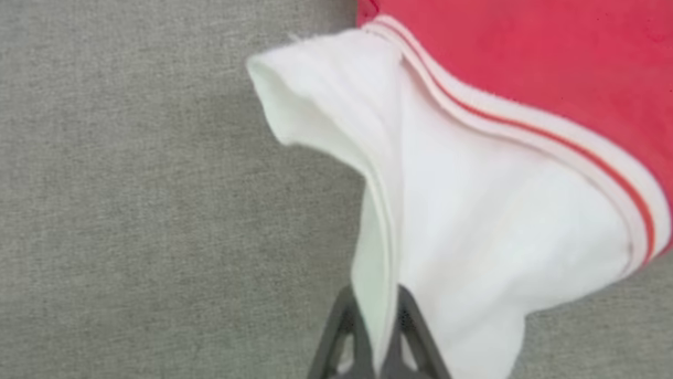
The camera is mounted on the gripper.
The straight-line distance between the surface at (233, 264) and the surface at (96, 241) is 56 mm.
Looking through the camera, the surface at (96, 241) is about 217 mm away.
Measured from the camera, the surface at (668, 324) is 181 mm away.
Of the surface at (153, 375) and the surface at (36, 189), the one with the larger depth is the surface at (36, 189).
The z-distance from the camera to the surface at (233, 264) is 205 mm.
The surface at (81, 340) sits 203 mm from the camera.
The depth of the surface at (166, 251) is 211 mm.
